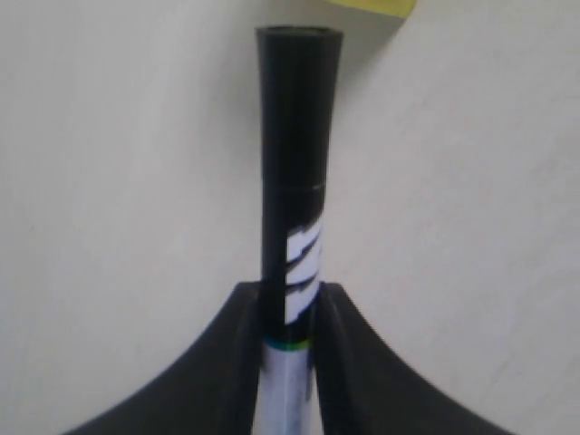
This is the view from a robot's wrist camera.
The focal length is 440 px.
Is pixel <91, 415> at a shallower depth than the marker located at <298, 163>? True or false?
false
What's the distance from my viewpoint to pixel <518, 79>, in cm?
13.7cm, roughly.
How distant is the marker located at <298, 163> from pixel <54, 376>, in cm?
I get 39.0cm.
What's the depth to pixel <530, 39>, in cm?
Depth: 13.3cm.
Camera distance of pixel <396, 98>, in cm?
Pixel <396, 98> sits about 15.9cm away.
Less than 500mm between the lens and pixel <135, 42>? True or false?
true
